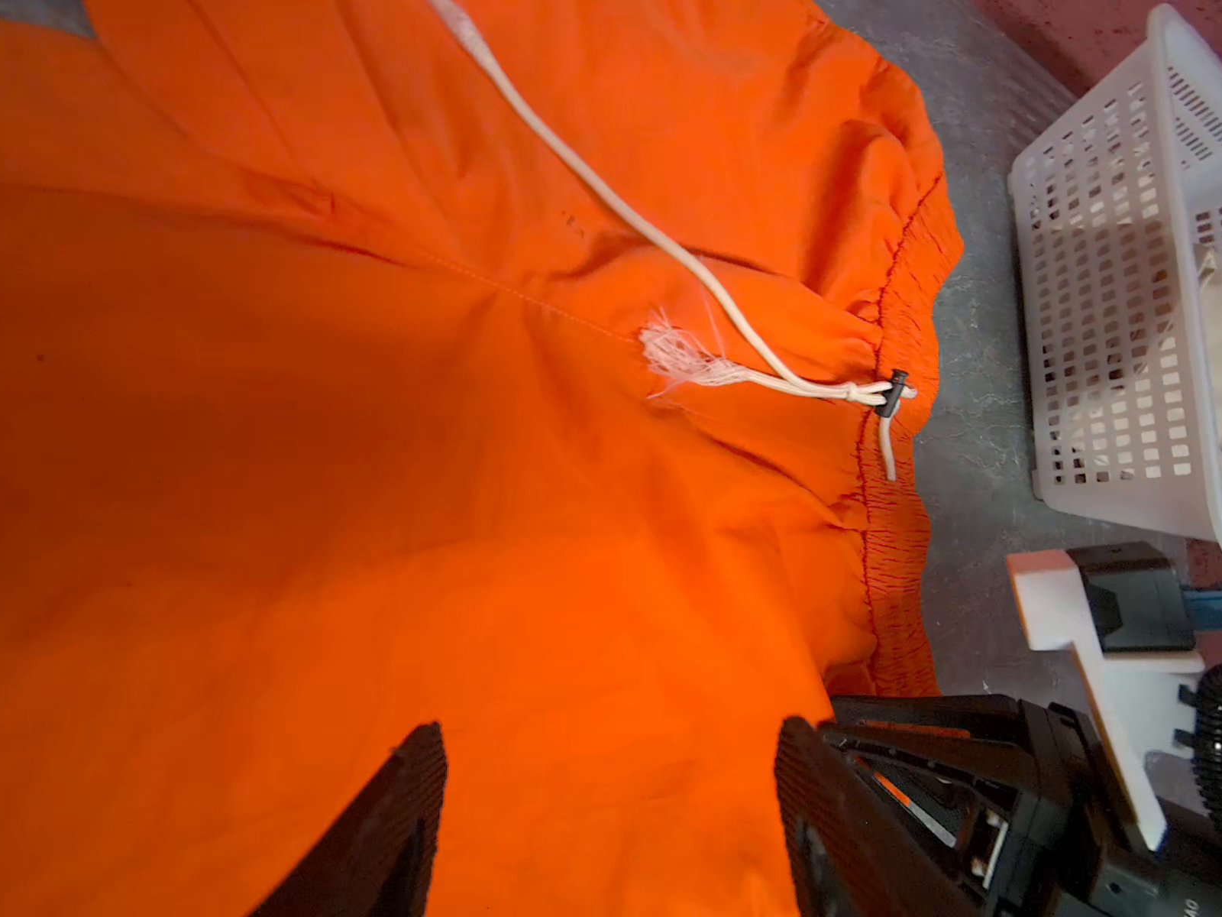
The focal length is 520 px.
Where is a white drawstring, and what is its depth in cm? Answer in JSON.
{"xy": [699, 367], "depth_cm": 24.1}
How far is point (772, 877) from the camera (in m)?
0.218
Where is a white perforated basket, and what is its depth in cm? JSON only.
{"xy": [1152, 173], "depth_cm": 33.1}
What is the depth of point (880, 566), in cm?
27.8
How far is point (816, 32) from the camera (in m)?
0.316
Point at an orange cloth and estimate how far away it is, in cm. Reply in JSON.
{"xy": [302, 491], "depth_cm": 17.0}
